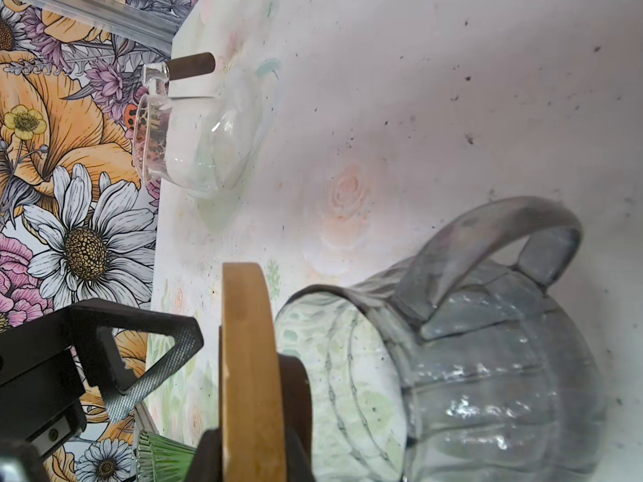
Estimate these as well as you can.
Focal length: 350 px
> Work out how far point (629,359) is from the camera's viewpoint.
roughly 0.152 m
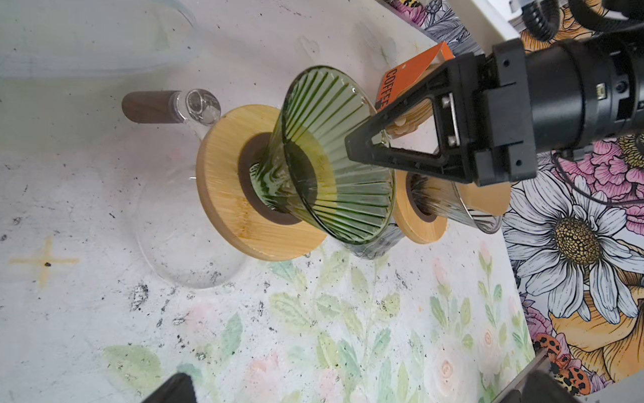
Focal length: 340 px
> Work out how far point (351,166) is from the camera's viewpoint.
roughly 0.234 m
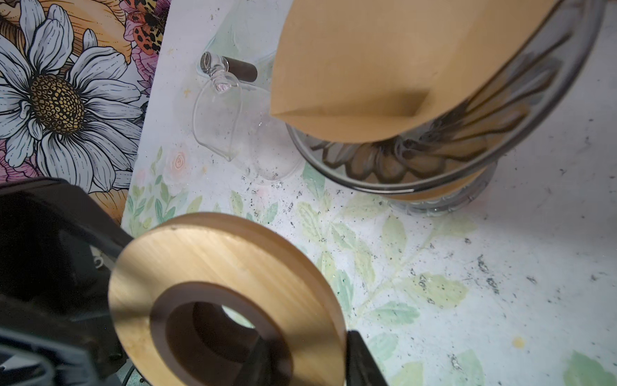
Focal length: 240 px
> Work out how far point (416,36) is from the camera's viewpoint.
roughly 0.119 m
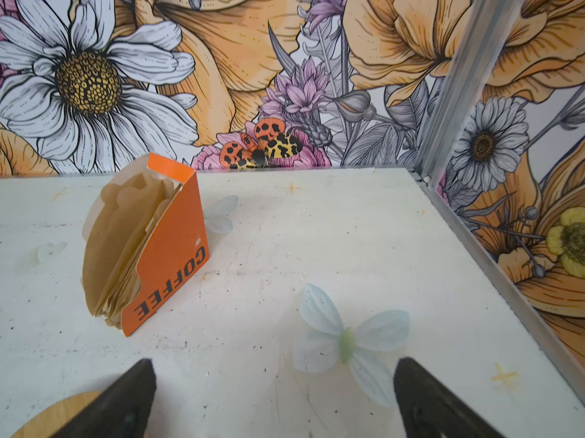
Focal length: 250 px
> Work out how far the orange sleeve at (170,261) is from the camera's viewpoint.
roughly 0.216 m
